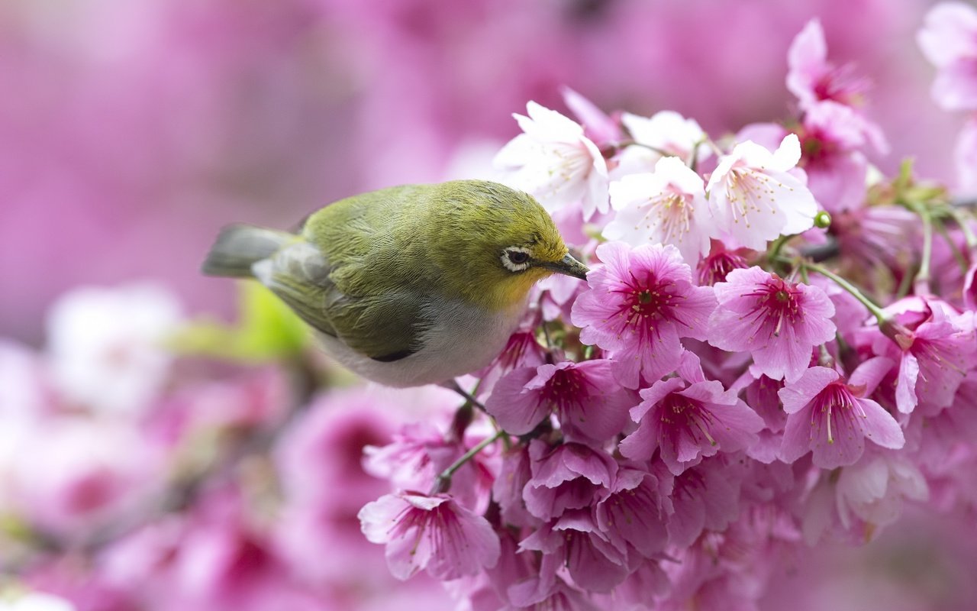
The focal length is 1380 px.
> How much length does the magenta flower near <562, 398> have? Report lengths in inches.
1.3
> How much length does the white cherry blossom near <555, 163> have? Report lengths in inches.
1.3
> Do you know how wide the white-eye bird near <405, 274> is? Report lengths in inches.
2.1
